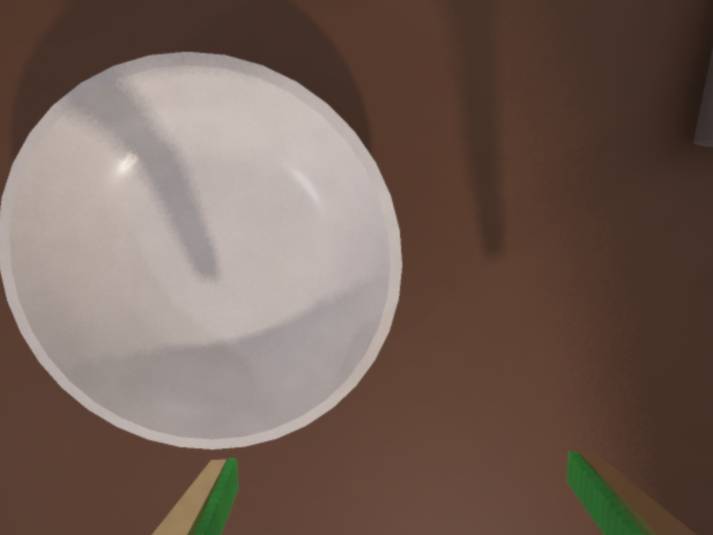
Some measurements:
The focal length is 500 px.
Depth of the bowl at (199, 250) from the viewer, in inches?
5.9 in.

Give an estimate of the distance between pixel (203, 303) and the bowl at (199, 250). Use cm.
1.6 cm.

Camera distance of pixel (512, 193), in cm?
15.1 cm.

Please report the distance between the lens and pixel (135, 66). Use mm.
120 mm.

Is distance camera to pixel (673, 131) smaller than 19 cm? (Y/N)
Y.

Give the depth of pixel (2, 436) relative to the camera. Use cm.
16.5 cm.

